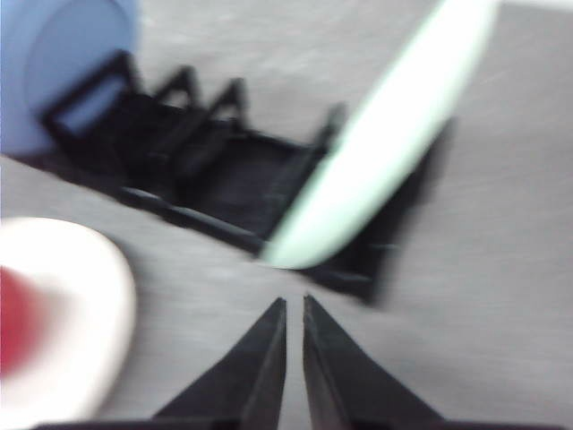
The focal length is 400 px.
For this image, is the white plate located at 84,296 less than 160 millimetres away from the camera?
No
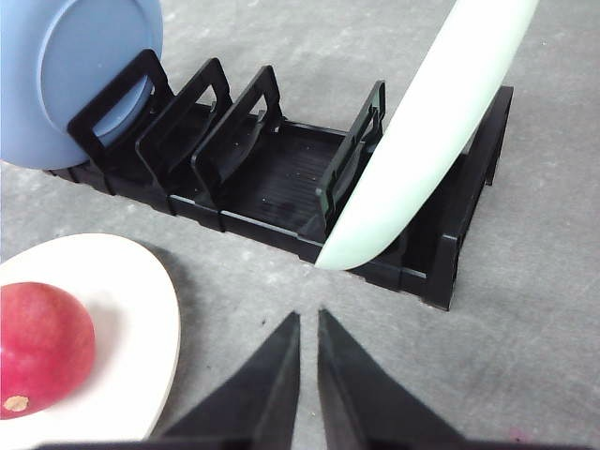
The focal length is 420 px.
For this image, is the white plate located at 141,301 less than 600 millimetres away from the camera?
Yes
